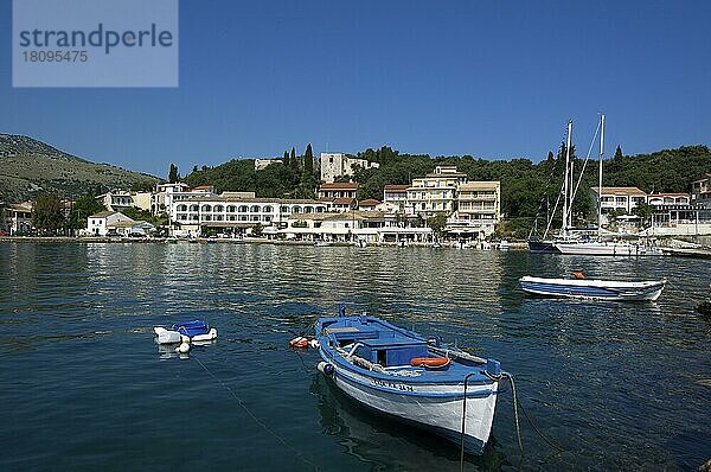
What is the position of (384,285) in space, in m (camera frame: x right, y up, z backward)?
(1.97, -3.34, -40.84)

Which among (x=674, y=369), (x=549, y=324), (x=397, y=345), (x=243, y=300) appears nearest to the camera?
(x=397, y=345)

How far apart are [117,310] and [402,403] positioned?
20.3 metres

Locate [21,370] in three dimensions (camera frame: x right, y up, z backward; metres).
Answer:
(-9.49, -3.83, -17.09)

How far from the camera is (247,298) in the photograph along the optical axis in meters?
33.2

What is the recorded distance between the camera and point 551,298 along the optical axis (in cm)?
3409

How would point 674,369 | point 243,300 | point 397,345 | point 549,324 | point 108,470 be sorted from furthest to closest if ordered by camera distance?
point 243,300, point 549,324, point 674,369, point 397,345, point 108,470

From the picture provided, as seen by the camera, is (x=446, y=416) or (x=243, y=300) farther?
(x=243, y=300)

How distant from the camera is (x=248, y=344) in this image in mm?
20953

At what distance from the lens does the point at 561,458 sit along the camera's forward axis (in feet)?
37.3

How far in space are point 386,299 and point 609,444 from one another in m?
21.6

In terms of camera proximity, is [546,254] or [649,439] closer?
[649,439]

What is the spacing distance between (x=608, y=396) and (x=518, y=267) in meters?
42.9

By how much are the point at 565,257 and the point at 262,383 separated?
6443cm

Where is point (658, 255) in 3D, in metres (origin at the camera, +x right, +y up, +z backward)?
(40.23, -2.60, -79.81)

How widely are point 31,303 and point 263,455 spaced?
2342cm

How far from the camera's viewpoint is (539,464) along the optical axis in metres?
11.1

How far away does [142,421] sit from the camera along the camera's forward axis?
1305 centimetres

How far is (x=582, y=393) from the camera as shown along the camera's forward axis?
613 inches

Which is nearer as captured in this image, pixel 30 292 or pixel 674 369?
pixel 674 369

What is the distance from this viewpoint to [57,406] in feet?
46.3

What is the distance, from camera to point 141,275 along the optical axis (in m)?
45.8

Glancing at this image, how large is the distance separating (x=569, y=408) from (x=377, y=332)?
16.9 ft
